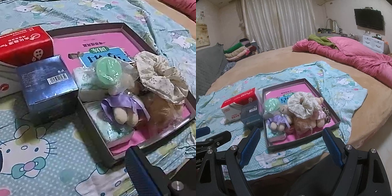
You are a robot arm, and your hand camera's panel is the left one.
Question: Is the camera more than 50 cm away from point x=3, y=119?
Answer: nope

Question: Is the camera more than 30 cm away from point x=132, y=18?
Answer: yep

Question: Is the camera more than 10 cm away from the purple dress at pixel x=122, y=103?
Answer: yep

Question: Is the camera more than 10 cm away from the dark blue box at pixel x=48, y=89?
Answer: yep

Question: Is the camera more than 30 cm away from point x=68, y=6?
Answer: yep

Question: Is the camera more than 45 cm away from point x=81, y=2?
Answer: yep

